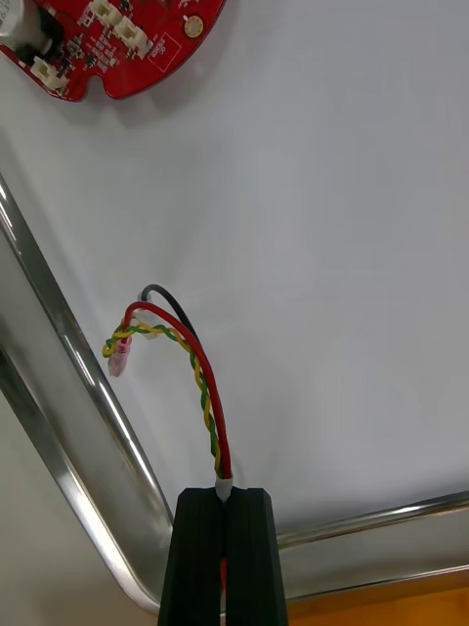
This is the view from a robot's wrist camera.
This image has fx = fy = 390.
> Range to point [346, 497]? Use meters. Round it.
0.18 m
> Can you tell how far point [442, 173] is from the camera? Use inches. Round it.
5 in
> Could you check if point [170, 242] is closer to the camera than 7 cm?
no
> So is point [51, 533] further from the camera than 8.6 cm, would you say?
yes
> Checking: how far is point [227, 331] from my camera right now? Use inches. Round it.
6 in
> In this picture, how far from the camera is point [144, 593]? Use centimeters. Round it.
17 cm
